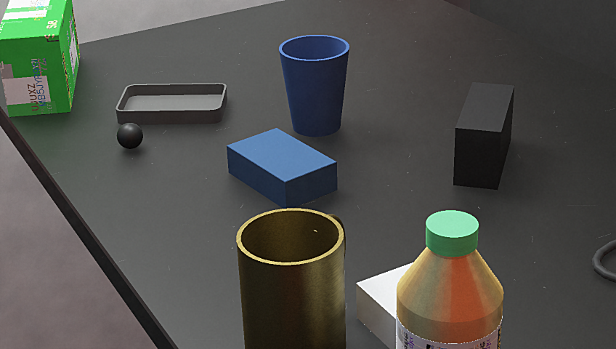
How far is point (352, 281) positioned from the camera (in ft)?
2.672

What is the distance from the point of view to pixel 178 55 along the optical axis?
4.105ft

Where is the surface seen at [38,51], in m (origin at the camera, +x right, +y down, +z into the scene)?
(-0.281, -0.129, 1.079)

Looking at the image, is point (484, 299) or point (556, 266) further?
point (556, 266)

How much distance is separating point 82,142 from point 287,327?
442mm

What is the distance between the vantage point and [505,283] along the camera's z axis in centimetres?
80.5

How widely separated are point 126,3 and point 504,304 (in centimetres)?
91.0

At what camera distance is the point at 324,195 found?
936mm

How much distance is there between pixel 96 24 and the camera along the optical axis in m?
1.503

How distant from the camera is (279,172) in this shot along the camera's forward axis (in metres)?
0.916

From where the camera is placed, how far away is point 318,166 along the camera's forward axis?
36.33 inches

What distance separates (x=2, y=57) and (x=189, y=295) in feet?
1.359

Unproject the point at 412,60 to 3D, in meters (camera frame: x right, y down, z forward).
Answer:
(0.122, -0.133, 1.212)

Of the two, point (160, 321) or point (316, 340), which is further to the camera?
point (160, 321)

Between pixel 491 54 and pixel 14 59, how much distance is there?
542mm

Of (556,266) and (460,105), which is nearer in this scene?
(556,266)

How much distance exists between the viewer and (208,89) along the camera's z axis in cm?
113.5
